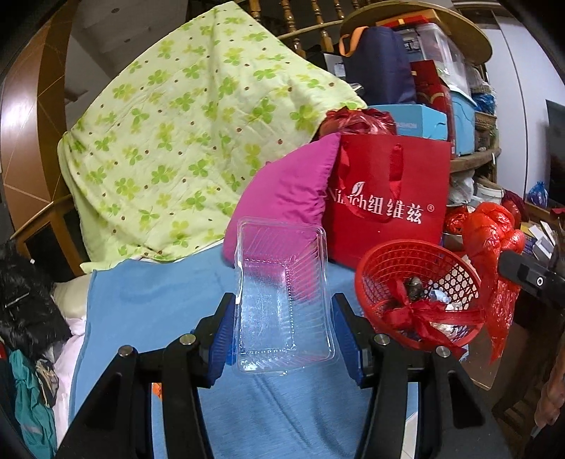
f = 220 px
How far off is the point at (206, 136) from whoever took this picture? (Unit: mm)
920 mm
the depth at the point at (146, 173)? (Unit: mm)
851 mm
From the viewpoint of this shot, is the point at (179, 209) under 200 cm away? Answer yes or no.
Yes
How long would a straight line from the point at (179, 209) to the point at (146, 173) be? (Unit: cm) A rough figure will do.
26 cm
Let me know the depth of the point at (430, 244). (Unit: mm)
345 mm
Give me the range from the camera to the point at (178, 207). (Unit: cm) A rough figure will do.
93 cm
